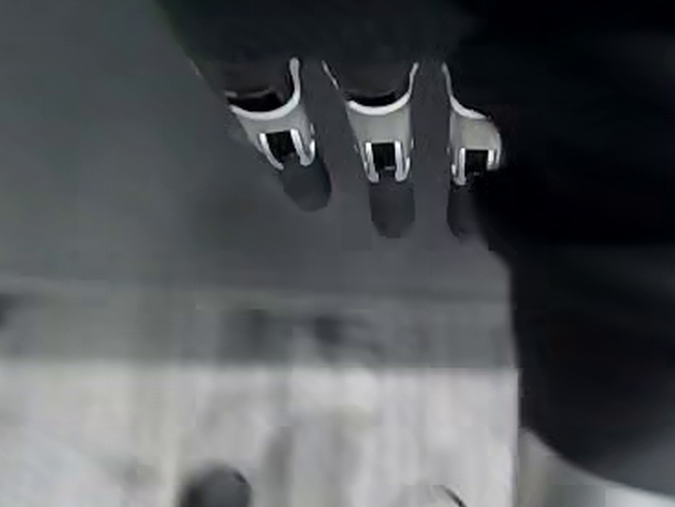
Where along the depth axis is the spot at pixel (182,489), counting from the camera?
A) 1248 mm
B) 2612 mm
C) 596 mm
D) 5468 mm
C

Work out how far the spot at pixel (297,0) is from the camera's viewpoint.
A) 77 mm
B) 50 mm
A

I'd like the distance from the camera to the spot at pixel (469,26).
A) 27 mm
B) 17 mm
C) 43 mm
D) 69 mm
D

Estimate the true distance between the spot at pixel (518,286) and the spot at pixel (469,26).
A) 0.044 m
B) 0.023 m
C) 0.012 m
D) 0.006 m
A

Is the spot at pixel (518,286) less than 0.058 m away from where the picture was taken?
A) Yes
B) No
B

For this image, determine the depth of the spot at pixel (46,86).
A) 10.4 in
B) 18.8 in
A

